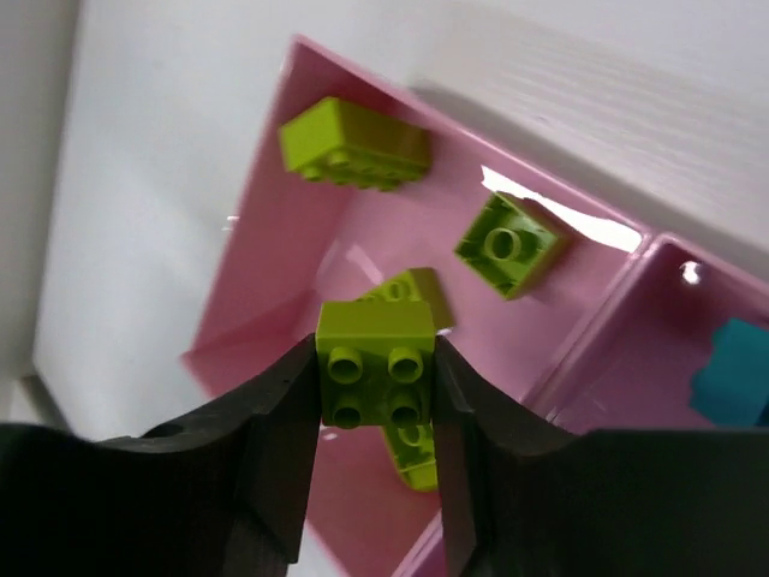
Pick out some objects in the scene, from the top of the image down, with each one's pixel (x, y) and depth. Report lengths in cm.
1. pink plastic box: [617, 333]; 17.9 cm
2. blue toy brick: [732, 390]; 13.7 cm

